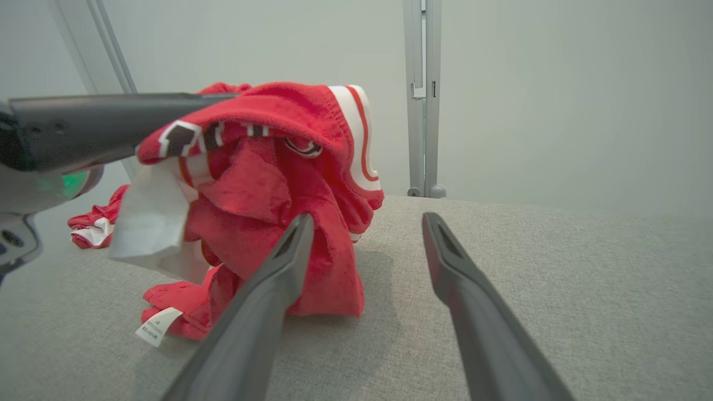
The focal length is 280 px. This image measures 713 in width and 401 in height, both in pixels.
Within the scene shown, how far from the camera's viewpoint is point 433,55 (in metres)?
0.598

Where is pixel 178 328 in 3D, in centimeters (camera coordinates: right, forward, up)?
(-14.7, 22.5, -10.7)

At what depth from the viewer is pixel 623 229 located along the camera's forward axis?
0.307 metres

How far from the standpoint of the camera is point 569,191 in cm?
61.8

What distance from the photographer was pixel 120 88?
0.914m

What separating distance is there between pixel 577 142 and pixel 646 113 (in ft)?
0.394

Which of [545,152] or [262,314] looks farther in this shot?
[545,152]

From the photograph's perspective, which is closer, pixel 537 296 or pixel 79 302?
pixel 537 296

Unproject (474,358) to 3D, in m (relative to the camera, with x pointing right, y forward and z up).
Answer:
(0.027, 0.063, -0.037)

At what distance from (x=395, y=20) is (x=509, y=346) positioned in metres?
0.675

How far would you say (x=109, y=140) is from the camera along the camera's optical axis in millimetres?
97

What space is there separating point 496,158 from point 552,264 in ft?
1.424

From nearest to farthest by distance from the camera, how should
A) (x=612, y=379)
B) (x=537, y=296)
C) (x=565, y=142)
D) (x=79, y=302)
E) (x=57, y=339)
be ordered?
(x=612, y=379), (x=537, y=296), (x=57, y=339), (x=79, y=302), (x=565, y=142)

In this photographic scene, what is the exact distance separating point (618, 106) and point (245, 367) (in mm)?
738

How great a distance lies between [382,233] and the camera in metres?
0.343

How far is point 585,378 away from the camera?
17.2 cm

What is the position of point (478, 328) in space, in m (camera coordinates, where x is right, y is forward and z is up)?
(0.029, 0.064, -0.030)

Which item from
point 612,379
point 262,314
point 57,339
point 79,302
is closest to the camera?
point 262,314

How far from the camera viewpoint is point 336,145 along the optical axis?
0.134m

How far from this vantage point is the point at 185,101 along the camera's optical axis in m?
0.112

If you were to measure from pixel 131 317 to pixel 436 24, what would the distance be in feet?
2.282

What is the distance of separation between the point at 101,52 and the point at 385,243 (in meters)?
1.142

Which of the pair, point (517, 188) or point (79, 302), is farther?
point (517, 188)
